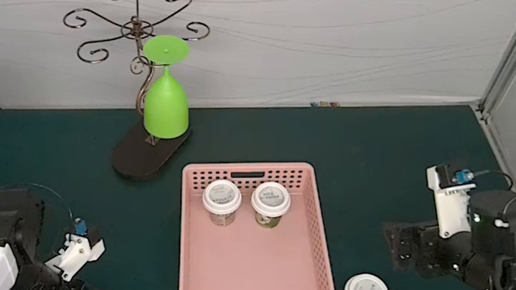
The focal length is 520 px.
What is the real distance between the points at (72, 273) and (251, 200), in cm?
37.8
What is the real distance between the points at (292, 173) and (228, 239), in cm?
18.1
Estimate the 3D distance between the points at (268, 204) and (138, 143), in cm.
33.9
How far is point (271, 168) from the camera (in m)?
1.025
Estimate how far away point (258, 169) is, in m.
1.022
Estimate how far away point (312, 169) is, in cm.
102.3
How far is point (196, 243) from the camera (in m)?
0.997
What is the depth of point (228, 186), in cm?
100.2
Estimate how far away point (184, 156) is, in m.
1.154
